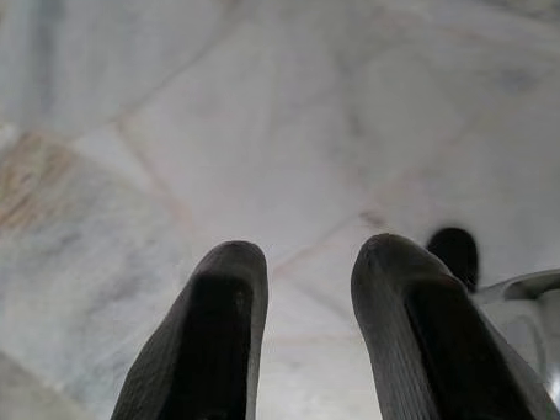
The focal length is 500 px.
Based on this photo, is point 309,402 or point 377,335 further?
point 309,402

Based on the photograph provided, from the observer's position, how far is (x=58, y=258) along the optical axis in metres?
0.752

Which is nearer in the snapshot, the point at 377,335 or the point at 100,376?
the point at 377,335

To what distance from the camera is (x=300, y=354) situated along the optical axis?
0.682 m

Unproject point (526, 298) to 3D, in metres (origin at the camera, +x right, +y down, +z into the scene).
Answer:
(0.157, 0.057, 0.321)

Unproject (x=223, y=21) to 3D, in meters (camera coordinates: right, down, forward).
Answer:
(-0.082, -0.271, 0.735)

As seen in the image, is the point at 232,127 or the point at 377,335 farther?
the point at 232,127

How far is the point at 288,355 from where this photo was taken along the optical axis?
685mm

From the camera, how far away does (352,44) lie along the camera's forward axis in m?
0.690

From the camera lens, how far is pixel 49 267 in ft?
2.474

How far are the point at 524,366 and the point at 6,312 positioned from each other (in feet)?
2.783

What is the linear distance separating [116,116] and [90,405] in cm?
43.2

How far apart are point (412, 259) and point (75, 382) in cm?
77.8

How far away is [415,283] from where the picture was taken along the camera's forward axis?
0.073m

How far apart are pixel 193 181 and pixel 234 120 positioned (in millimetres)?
104

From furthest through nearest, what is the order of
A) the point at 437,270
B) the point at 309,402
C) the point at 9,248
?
the point at 9,248
the point at 309,402
the point at 437,270

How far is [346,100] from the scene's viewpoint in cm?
68.7

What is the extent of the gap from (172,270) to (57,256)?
186 mm

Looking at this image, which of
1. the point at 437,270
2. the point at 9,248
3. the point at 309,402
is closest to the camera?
the point at 437,270

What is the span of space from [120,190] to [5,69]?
0.294 m

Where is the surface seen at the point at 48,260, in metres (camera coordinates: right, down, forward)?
(-0.350, 0.076, 0.755)

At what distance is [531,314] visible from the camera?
30.2 centimetres

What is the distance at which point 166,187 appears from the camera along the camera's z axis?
72.5cm
